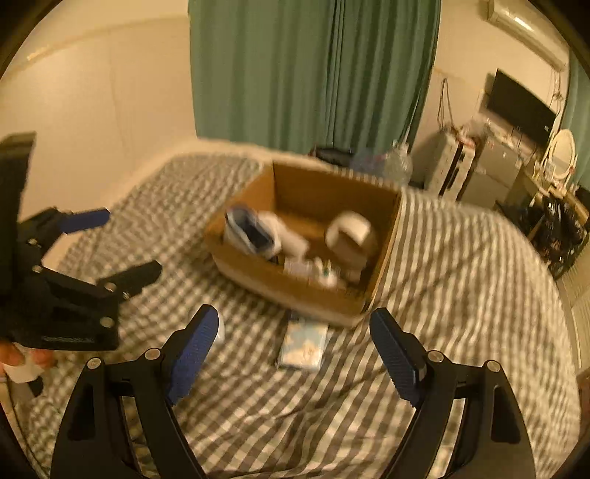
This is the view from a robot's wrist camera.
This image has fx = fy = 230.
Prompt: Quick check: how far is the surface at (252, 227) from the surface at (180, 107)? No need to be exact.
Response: Approximately 793 mm.

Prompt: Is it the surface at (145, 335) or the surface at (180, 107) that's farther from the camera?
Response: The surface at (180, 107) is the farther one.

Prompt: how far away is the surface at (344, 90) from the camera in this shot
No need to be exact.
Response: About 1806 mm.

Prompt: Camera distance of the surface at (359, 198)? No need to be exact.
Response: Approximately 348 mm.

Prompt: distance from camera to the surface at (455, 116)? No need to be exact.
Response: I'd say 1400 mm.

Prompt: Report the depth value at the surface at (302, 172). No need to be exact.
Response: Estimated at 365 mm.

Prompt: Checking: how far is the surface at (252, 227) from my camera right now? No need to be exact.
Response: I'd say 239 mm.

